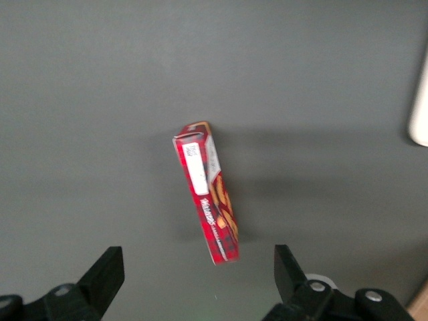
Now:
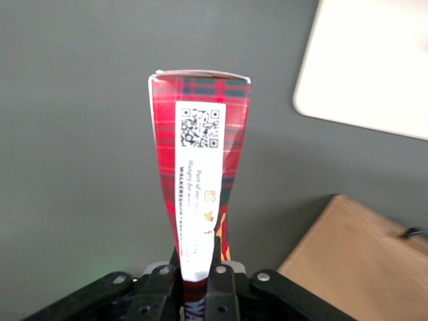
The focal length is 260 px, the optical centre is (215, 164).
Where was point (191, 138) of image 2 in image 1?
moved
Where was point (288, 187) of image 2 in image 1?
[403, 228]
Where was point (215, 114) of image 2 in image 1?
moved
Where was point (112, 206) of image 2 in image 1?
[198, 275]
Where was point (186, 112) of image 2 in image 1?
moved
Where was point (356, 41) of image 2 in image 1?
out of view
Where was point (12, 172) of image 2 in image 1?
[86, 254]
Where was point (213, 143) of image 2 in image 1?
moved
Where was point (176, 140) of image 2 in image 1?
moved
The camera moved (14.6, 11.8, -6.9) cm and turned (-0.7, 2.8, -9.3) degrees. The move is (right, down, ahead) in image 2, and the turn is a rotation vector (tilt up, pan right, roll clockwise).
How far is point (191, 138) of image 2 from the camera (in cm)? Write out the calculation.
In image 1: it moved, so can't triangulate
Depth by eye ~ 10.5 cm
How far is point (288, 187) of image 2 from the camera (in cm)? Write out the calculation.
In image 1: (403, 228)
Lens distortion: small
Without the rotation = (403, 228) rotated by (0.7, -2.8, 9.3) degrees = (372, 250)
Shift in x = 372 - 288 = 84 px
Pixels from centre = 372 - 215 = 157 px
Depth = (focal length * move right - pixels from centre * move ahead) / shift = (260 * 14.6 - 157 * (-6.9)) / 84 = (3796 - (-1083.3)) / 84 = 4879.3 / 84 = 58.1 cm
